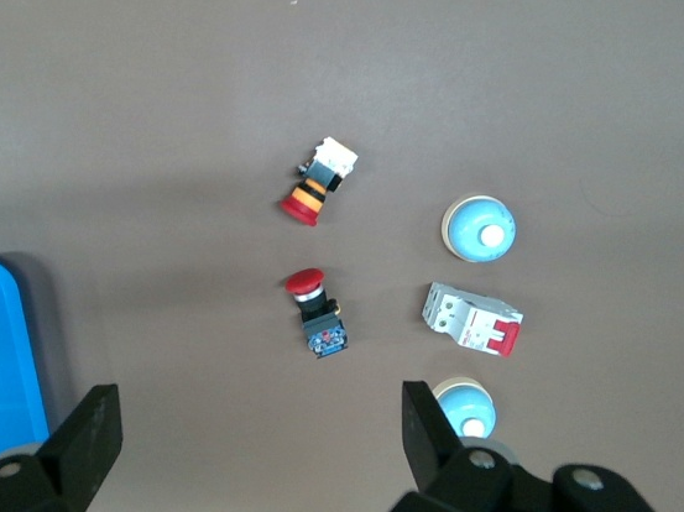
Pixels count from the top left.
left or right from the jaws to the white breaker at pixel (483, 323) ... right
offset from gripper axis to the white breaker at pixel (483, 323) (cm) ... right by 18, down by 6
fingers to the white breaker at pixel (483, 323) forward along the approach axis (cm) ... 24
